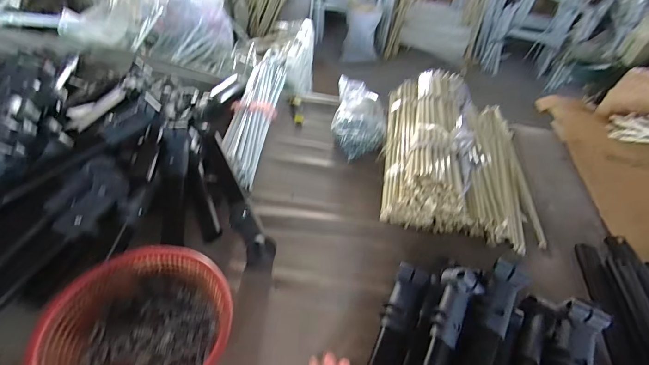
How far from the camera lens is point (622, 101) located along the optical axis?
1402 millimetres

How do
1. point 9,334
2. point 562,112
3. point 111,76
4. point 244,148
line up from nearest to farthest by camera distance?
point 9,334
point 244,148
point 111,76
point 562,112

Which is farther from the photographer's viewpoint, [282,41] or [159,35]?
[159,35]

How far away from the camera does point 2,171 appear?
75.3 cm

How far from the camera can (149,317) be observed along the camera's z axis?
25.75 inches

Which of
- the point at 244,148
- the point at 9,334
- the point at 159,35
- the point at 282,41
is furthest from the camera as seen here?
the point at 159,35

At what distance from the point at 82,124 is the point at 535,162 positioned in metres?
1.344

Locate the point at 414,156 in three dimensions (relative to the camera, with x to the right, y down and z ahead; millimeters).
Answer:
(238, -69, 884)

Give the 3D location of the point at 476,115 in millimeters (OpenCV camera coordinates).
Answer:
(591, -260, 1304)

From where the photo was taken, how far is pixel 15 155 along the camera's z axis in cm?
77.1

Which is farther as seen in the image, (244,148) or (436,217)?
(244,148)

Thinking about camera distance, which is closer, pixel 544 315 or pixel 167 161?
pixel 544 315

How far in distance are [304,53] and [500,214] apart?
3.844 ft

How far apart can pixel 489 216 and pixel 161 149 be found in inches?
33.43

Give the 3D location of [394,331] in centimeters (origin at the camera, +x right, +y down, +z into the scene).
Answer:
(13.5, 28.9, 65.0)

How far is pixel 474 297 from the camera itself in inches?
25.94

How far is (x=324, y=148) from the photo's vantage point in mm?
1136

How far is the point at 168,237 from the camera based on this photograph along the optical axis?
0.769 meters

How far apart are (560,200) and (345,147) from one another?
642 millimetres

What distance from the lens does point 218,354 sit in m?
0.553

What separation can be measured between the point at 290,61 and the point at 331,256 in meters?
0.970

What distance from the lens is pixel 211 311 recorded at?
2.152 ft

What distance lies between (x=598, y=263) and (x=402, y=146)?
0.561 meters
